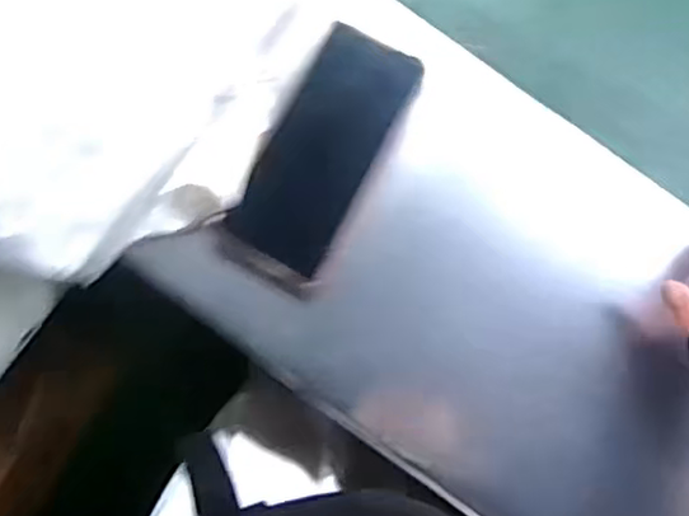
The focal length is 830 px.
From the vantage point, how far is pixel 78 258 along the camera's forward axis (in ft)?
1.69

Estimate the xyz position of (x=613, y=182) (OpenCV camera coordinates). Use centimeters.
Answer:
(17.0, -4.8, 52.8)

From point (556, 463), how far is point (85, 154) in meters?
0.35

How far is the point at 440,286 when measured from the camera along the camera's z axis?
53.2 centimetres

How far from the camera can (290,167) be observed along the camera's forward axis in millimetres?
522

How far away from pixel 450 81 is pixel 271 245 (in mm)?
156

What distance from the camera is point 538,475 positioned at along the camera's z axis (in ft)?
1.75

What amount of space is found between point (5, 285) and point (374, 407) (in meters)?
0.30

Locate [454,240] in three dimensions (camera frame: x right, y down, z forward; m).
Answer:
(0.070, -0.011, 0.531)

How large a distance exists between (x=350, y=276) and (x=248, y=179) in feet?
0.29

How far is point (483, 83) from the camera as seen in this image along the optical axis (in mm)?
535

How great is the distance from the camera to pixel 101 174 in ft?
1.67

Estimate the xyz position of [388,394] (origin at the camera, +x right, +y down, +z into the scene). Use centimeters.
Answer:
(2.8, 8.7, 52.9)

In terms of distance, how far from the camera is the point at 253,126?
0.52m

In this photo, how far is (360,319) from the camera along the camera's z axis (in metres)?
0.53

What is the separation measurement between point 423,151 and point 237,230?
0.421ft

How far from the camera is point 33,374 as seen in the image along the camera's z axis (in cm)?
98.2

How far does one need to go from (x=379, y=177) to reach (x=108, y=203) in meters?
0.17
